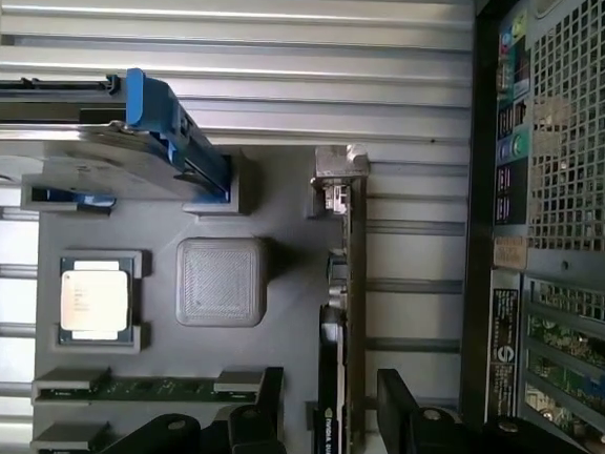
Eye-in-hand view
How far off is the point at (8, 133) from whoever took this picture? Measure in centimeters. A rough figure will do. 13
How far off is the point at (339, 103) from whoever took this picture? Measure in centimeters. A rough figure will do. 28
How far off is the point at (502, 147) from whoever took this picture? Measure in centimeters. A rough figure will do. 25
How far off is the point at (99, 177) from whoever took this picture? Measure in centimeters. A rough figure will do. 19
How far off is the point at (597, 264) from whoever took this picture? Measure in centimeters. A rough figure will do. 17
How far off is the point at (286, 88) from whoever took this picture? Measure in centimeters. A rough figure will do. 28
